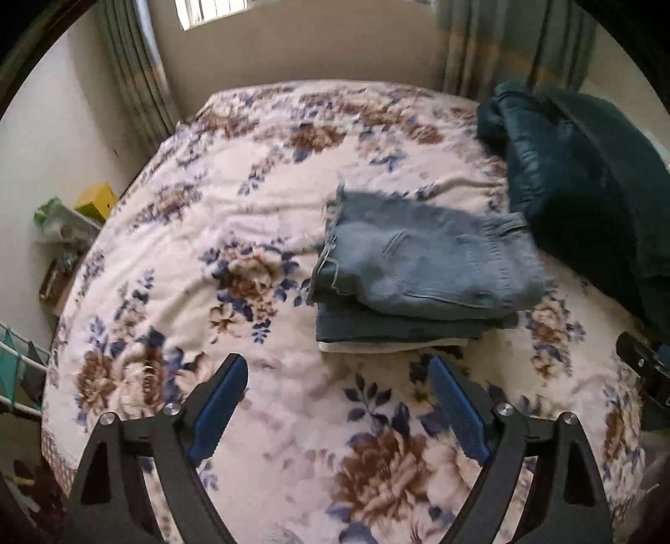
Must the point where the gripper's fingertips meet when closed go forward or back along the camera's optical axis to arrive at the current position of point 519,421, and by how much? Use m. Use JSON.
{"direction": "back", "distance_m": 0.064}

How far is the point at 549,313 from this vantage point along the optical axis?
0.252 meters

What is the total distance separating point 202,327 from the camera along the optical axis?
25.4cm

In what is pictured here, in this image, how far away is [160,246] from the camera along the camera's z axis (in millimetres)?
318

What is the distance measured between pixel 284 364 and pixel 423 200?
11.10 inches

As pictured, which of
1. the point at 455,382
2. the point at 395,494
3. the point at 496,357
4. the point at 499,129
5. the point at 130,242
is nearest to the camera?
the point at 455,382

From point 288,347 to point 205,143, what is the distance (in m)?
0.504

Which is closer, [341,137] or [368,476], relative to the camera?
[368,476]

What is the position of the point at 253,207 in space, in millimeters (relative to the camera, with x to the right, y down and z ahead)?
(-117, -109, 340)

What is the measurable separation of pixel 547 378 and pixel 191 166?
67.7 cm

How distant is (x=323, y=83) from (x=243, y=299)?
2.381ft

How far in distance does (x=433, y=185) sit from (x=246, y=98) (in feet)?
2.081

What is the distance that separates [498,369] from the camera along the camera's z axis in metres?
0.226

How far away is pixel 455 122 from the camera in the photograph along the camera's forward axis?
47.5 cm

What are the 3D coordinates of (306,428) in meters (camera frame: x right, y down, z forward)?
(-0.027, 0.129, 0.205)

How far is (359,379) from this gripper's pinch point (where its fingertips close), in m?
0.111

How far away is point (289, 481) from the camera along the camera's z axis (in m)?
0.179

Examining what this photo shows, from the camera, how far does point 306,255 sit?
295mm

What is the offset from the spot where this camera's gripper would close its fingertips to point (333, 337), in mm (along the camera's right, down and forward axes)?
(-2, 6, 65)

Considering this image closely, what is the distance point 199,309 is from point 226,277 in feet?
0.163

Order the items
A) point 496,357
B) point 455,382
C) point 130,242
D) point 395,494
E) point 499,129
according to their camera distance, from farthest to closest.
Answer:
point 499,129 > point 130,242 > point 496,357 > point 395,494 > point 455,382

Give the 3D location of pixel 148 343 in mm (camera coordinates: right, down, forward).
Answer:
(-225, 70, 244)

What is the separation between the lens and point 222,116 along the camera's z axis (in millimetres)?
536

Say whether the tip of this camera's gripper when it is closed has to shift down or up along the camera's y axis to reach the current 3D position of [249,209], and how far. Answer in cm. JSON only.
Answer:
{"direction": "up", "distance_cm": 14.1}

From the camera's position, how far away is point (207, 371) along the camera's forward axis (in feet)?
0.757

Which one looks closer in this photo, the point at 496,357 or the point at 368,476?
the point at 368,476

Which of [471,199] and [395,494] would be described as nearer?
[395,494]
